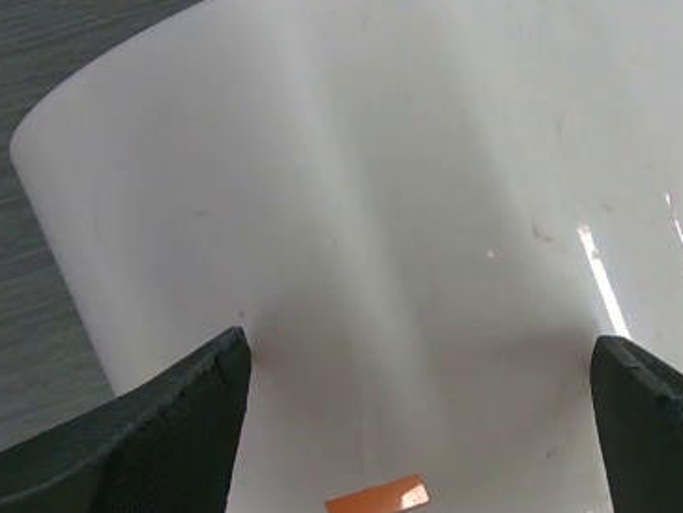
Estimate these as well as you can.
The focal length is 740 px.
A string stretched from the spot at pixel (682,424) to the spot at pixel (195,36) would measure 4.5 inches.
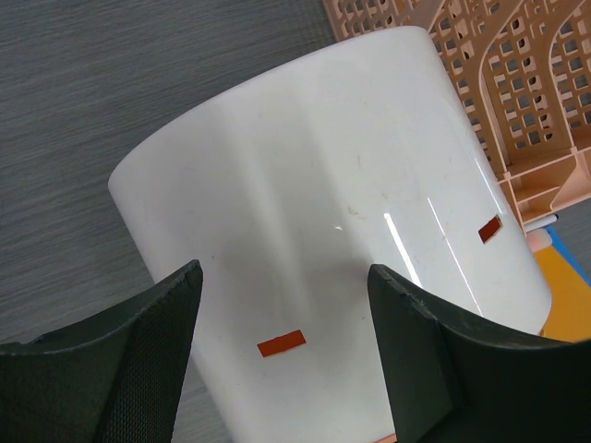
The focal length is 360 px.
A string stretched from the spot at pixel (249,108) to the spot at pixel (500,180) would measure 11.9 inches.
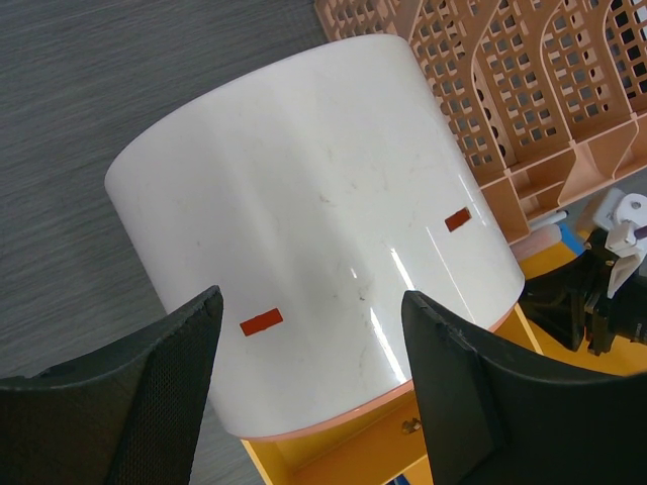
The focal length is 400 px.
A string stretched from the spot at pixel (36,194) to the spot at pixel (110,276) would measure 4.2 inches.
